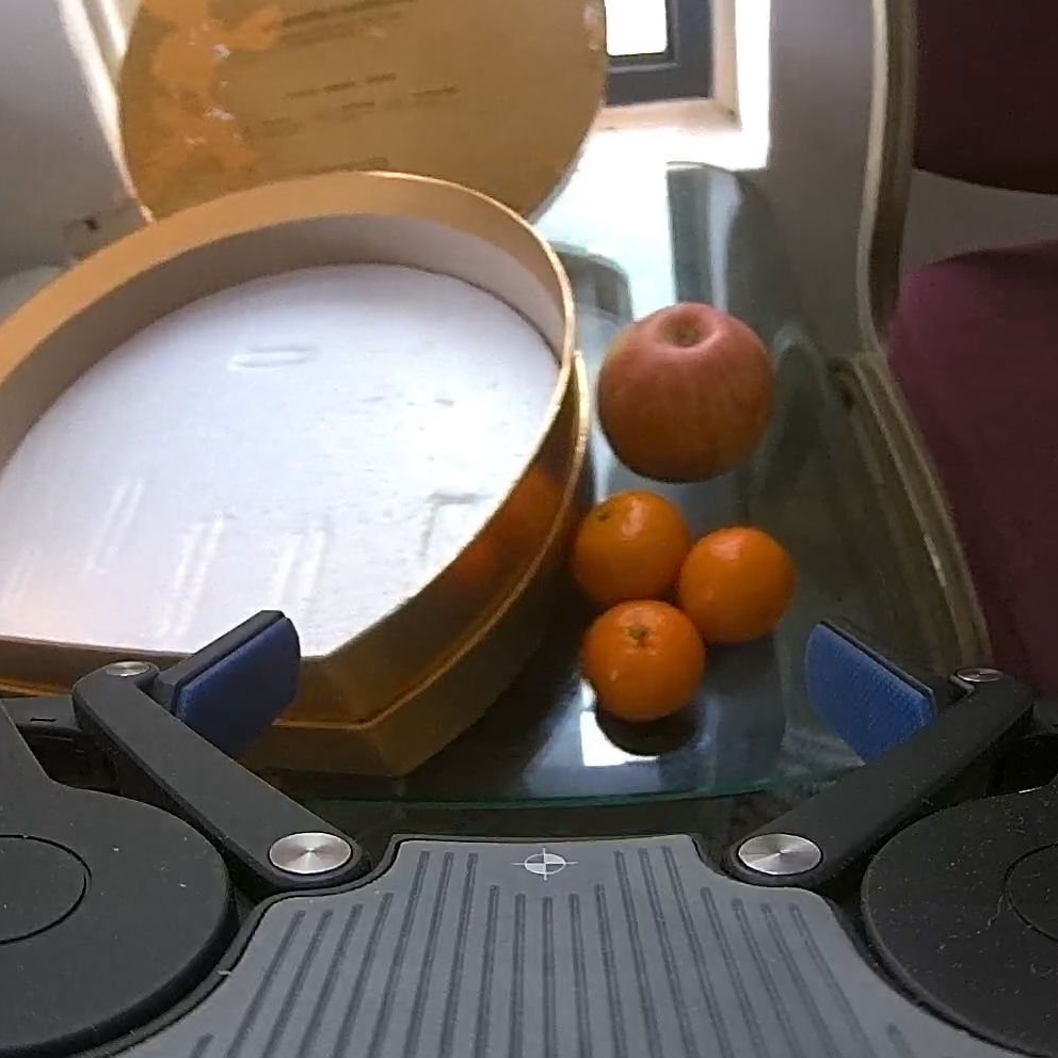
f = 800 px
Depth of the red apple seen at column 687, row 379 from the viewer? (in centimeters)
about 31.6 centimeters
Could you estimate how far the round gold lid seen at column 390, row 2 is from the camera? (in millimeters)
about 463 millimeters
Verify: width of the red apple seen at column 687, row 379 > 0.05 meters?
yes
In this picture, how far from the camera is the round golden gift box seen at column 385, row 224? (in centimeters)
about 44.5 centimeters
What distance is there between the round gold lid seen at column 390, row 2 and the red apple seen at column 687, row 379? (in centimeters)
about 35.0 centimeters
